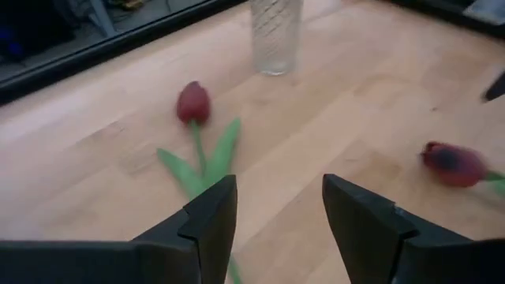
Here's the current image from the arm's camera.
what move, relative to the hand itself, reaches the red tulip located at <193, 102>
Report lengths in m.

0.070 meters left, 0.008 meters up and 0.151 meters forward.

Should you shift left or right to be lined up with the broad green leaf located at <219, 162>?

I'm going with left.

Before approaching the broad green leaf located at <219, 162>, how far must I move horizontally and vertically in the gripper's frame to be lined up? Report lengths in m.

Move the gripper 0.041 meters left and 0.035 meters down.

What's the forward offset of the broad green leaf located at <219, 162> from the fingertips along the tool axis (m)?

It's 0.106 meters.

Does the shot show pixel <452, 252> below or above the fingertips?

In the shot, pixel <452, 252> is below the fingertips.

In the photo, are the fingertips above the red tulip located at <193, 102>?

No.

